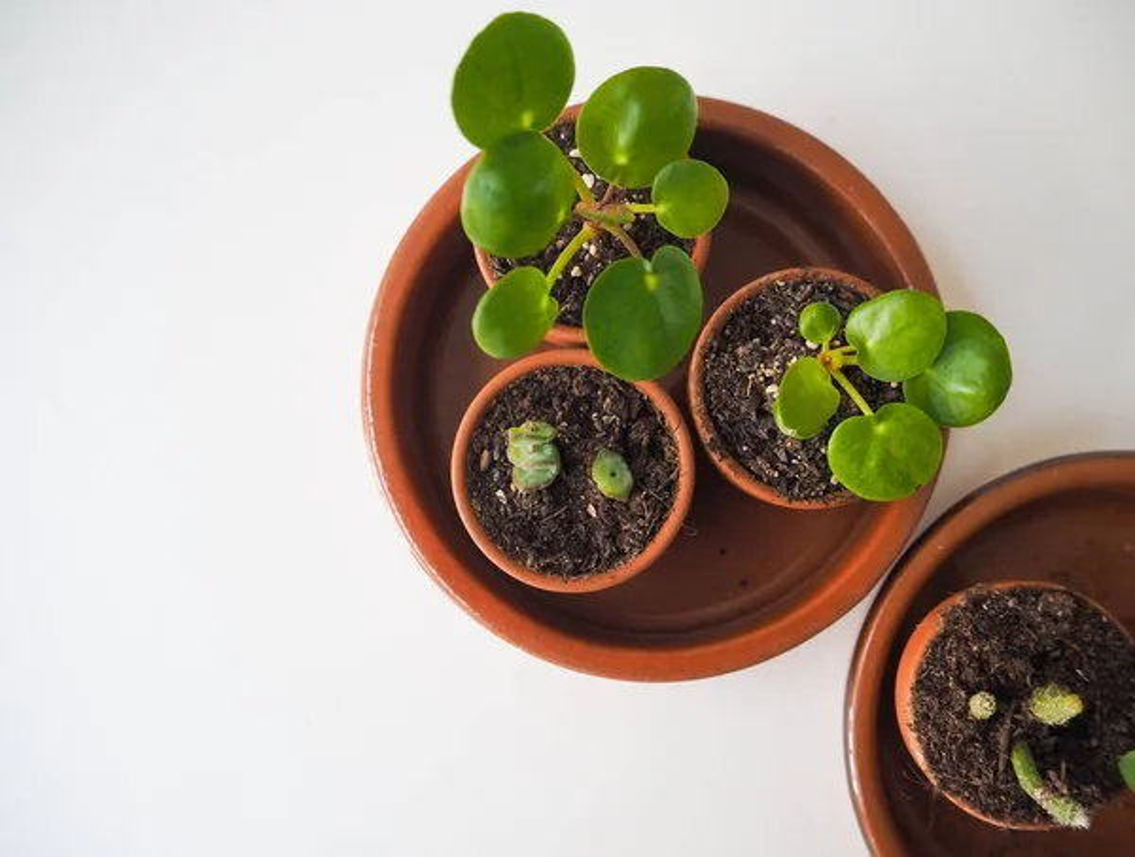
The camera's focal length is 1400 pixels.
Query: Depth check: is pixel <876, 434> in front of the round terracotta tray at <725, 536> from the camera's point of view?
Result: yes
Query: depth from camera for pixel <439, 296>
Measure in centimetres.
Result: 43.2 cm or so.
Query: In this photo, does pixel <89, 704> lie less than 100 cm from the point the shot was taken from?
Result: yes
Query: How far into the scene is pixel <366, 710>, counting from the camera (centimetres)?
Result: The camera is 44.9 cm from pixel <366, 710>.
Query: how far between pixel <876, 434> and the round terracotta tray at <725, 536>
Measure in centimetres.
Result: 8.3 cm
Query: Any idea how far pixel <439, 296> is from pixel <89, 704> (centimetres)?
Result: Estimated: 17.8 cm.
